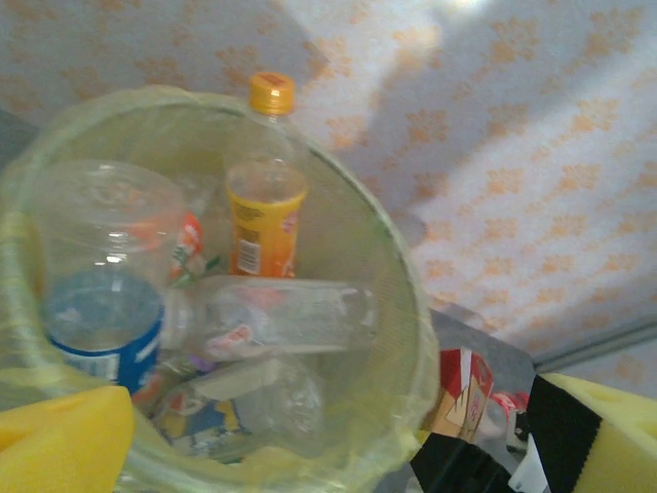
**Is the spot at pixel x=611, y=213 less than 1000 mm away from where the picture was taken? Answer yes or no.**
yes

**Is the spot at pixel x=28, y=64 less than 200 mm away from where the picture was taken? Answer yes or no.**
no

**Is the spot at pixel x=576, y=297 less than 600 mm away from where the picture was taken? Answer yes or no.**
no

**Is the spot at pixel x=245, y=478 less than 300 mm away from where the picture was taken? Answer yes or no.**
yes

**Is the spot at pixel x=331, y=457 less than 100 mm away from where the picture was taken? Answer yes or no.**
no

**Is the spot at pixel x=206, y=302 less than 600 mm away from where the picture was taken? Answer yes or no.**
yes

